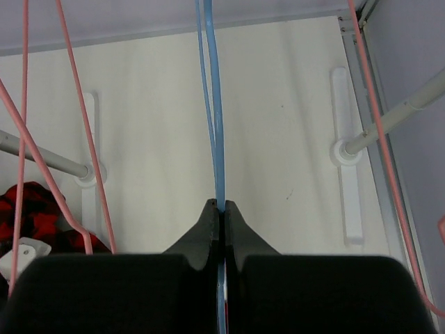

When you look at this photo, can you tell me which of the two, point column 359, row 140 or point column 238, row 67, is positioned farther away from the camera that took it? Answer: point column 238, row 67
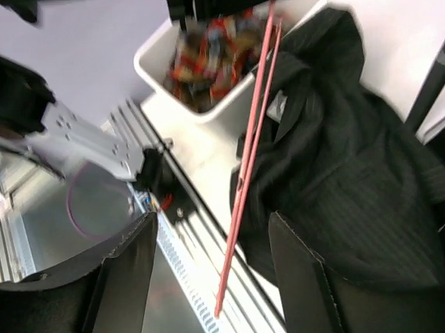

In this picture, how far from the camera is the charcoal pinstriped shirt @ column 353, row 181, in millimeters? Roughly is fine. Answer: 510mm
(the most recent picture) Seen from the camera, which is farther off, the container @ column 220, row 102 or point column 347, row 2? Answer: point column 347, row 2
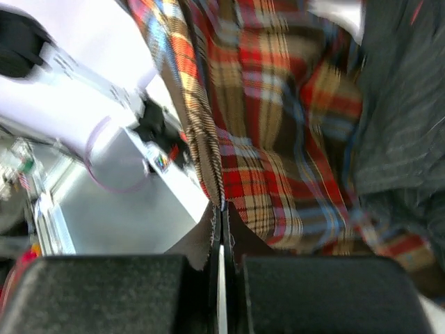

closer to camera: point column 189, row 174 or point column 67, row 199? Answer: point column 189, row 174
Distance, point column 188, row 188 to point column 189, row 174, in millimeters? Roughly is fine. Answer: 35mm
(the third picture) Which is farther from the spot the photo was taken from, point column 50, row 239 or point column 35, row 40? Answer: point column 50, row 239
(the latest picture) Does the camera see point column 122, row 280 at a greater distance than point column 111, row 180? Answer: no
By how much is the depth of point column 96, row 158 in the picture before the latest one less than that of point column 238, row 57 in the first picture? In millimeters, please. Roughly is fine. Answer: 101mm
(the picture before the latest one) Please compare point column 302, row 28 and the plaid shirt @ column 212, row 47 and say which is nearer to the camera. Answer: point column 302, row 28
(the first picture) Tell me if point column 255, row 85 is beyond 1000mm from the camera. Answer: no
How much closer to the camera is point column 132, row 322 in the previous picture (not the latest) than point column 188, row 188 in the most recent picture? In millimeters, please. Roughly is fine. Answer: 533mm
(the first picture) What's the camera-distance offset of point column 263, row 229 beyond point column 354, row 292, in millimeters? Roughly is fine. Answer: 504mm
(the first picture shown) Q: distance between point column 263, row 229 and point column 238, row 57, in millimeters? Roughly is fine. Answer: 385mm
